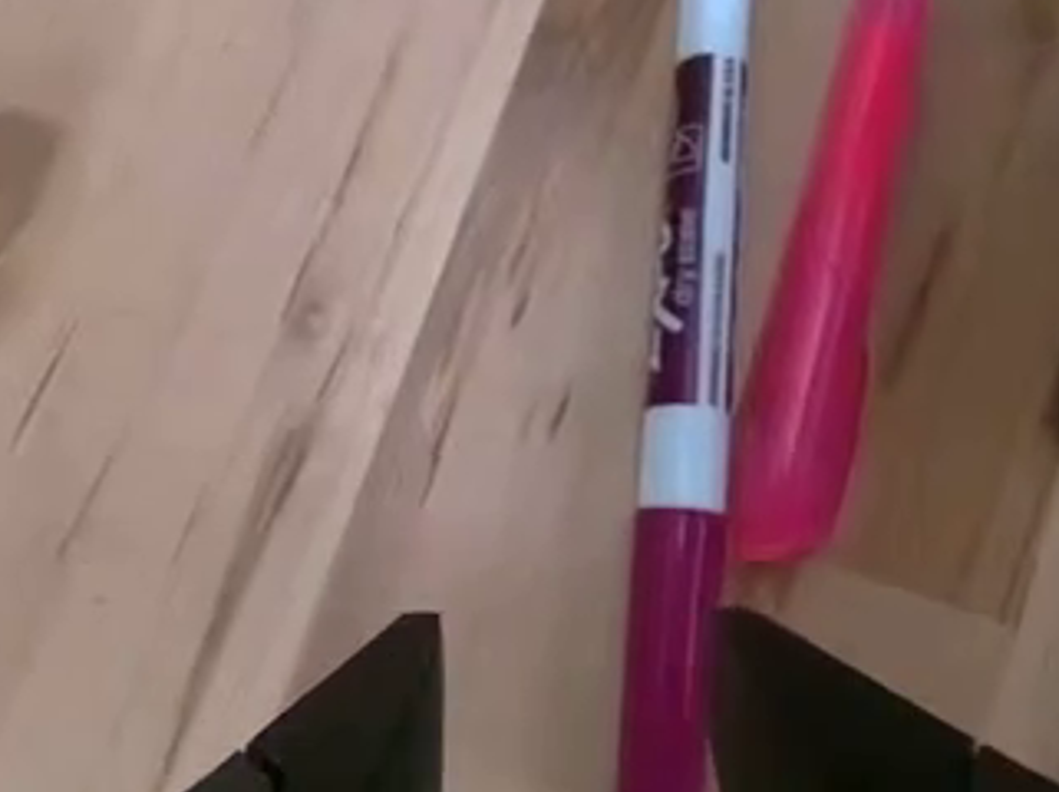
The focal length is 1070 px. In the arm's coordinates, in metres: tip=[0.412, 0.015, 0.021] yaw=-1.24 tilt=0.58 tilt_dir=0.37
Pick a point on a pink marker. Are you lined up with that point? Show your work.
Pink marker: pixel (826, 252)
Where the gripper would land: (573, 663)
Offset right in the image: about 0.033 m
Offset up in the image: about 0.052 m
Image right, in the arm's axes = (cos(yaw), sin(yaw)) = (cos(-1.24), sin(-1.24)) = (0.325, -0.946)
Image up, in the arm's axes = (-sin(yaw), cos(yaw)) = (0.946, 0.325)
Move = offset right * image right + offset up * image up = 0.033 * (0.325, -0.946) + 0.052 * (0.946, 0.325) = (0.060, -0.014) m
Goal = tip + move = (0.412, 0.015) + (0.060, -0.014) = (0.472, 0.001) m
Length of the move = sqrt(0.060^2 + (-0.014)^2) = 0.062 m
Lined up (within 0.02 m)? 0.062 >= 0.02, so no
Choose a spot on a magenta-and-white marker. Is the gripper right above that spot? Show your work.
Magenta-and-white marker: pixel (668, 440)
Where the gripper would land: (573, 663)
Offset right in the image: about 0.011 m
Offset up in the image: about 0.027 m
Image right, in the arm's axes = (cos(yaw), sin(yaw)) = (cos(-1.24), sin(-1.24)) = (0.325, -0.946)
Image up, in the arm's axes = (-sin(yaw), cos(yaw)) = (0.946, 0.325)
Move = offset right * image right + offset up * image up = 0.011 * (0.325, -0.946) + 0.027 * (0.946, 0.325) = (0.029, -0.002) m
Goal = tip + move = (0.412, 0.015) + (0.029, -0.002) = (0.441, 0.013) m
Length of the move = sqrt(0.029^2 + (-0.002)^2) = 0.029 m
Lined up (within 0.02 m)? 0.029 >= 0.02, so no
